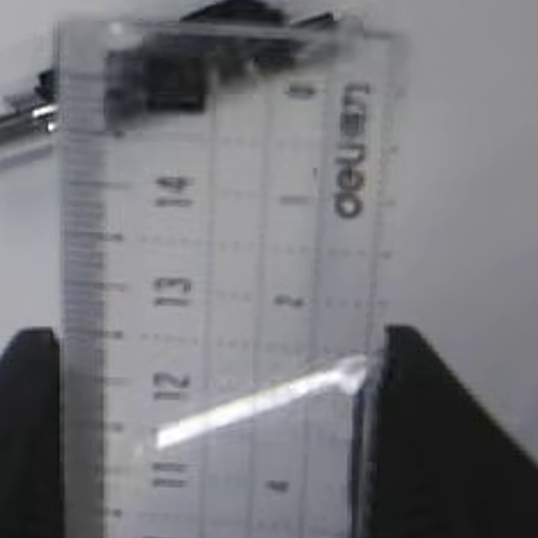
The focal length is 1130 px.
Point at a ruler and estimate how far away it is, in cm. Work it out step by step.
Location: (224, 150)
Edges: (65, 370), (375, 370)
Size in the image = 375 - 65 = 310 px
Physical size ~ 3.0 cm
Depth = focal length * physical size / size in the image = 1130 * 3.0 / 310 = 10.9 cm
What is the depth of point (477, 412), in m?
0.098
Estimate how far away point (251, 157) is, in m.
0.104
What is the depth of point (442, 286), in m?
0.218
